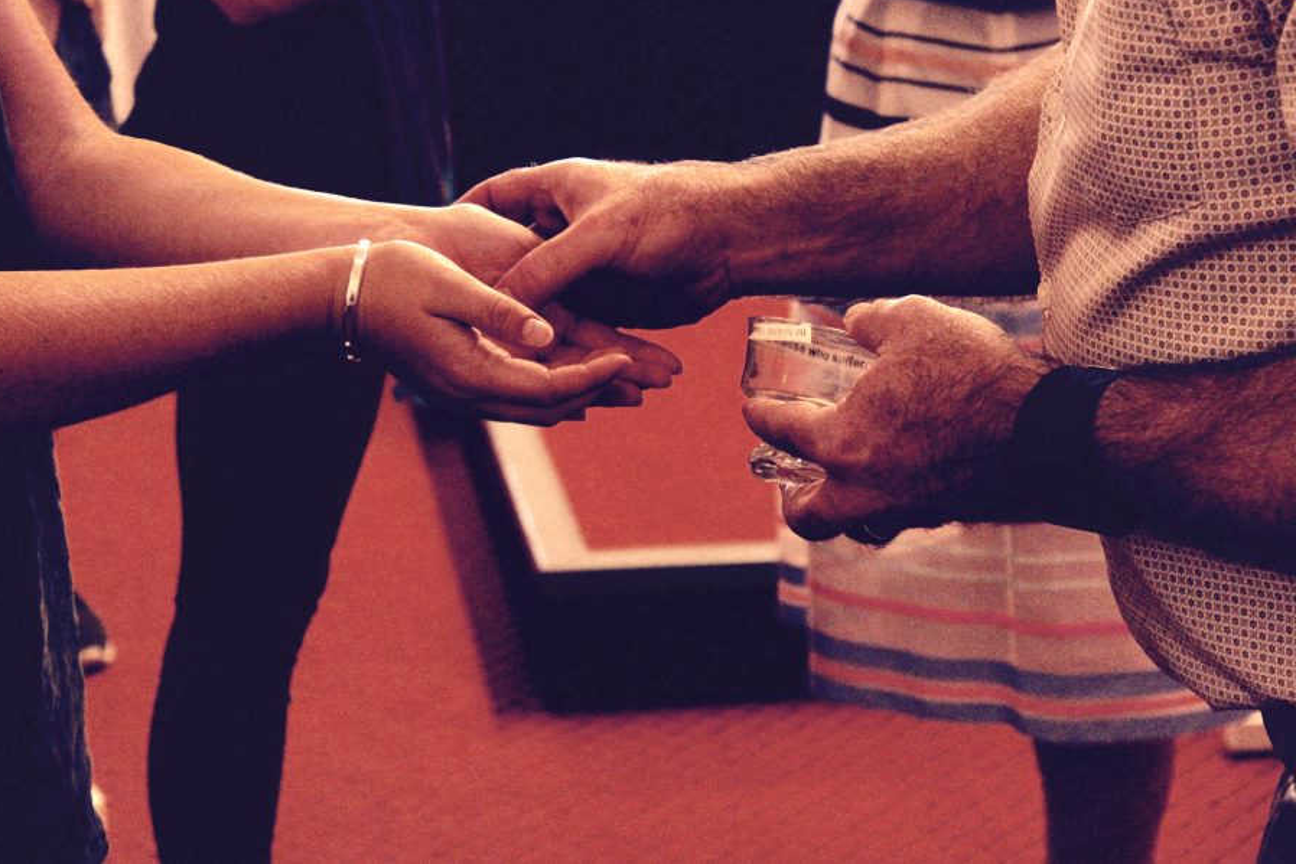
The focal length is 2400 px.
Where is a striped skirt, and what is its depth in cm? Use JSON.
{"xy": [969, 576], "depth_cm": 160.4}
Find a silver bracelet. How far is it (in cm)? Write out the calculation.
Location: (354, 302)
Opposite edges: (348, 359), (362, 238)
Size in the image = sqrt((362 - 348)^2 + (359 - 238)^2) = 122 px
Actual size: about 6.0 cm
Distance from the camera = focal length * actual size / size in the image = 2400 * 6.0 / 122 = 118.0 cm
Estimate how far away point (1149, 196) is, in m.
1.068
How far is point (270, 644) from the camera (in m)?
1.587
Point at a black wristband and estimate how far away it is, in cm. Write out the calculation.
Location: (1065, 452)
Opposite edges: (1051, 371), (1078, 528)
Size in the image = sqrt((1078 - 1051)^2 + (528 - 371)^2) = 159 px
Actual size: about 7.4 cm
Distance from the camera = focal length * actual size / size in the image = 2400 * 7.4 / 159 = 111.7 cm
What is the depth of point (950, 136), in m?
1.407
